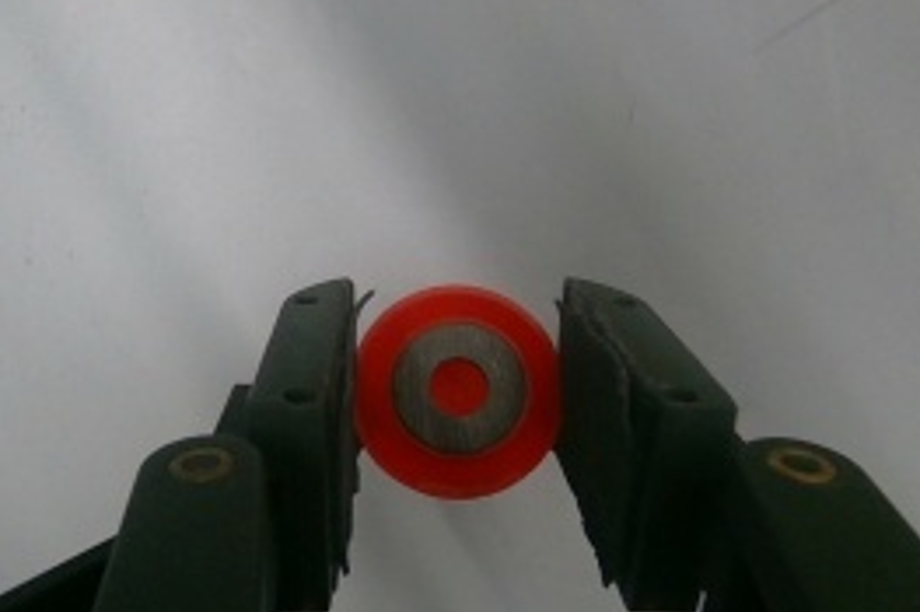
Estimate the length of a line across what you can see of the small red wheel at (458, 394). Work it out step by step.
Actual size ≈ 2.5 cm
Opposite edges: (458, 288), (458, 498)
Size in pixels = 498 − 288 = 210 px
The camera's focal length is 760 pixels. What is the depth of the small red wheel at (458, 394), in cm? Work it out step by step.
Depth = focal length × actual size / size in pixels = 760 × 2.5 / 210 = 9.0 cm
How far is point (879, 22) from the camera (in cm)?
14.8
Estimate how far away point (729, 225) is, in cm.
14.4
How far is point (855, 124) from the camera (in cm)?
14.6
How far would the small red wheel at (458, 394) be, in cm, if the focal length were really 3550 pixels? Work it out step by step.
Depth = focal length × actual size / size in pixels = 3550 × 2.5 / 210 = 42.3 cm
